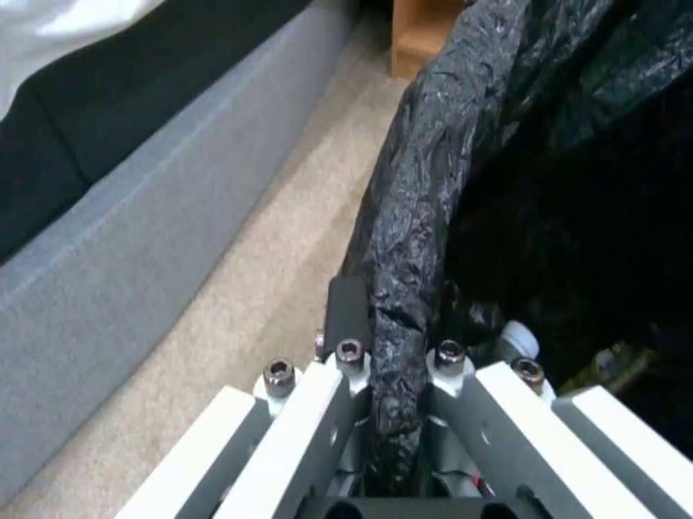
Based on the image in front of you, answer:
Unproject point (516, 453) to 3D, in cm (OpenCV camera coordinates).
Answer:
(3.3, 2.8, 6.9)

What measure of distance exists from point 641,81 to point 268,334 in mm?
461

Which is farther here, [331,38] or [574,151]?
[331,38]

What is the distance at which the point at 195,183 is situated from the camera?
503 mm

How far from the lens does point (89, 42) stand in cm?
32.9

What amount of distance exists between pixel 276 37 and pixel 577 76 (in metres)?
0.571

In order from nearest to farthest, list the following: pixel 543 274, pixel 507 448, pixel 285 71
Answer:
1. pixel 507 448
2. pixel 543 274
3. pixel 285 71

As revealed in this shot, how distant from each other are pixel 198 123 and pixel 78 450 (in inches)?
13.75

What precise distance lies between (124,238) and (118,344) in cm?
11.1

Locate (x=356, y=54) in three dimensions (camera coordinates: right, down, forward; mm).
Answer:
(19, -427, 963)

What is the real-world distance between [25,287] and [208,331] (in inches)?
8.51

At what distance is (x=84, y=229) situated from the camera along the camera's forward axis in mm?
383

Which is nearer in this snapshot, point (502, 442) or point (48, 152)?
point (502, 442)

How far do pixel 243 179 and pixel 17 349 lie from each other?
33.8 centimetres

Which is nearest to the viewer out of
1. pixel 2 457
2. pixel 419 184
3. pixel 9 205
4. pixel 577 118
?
pixel 419 184

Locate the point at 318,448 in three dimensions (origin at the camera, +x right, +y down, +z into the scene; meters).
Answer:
(-0.006, 0.030, 0.075)

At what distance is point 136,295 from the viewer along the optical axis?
1.501ft

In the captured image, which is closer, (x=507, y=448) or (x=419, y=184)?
(x=507, y=448)

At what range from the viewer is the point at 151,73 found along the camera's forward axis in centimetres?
42.2

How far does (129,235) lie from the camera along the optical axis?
427 mm

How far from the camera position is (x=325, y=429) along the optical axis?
3.05 inches

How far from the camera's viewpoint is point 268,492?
6.1 cm

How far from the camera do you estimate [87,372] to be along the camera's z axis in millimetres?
429
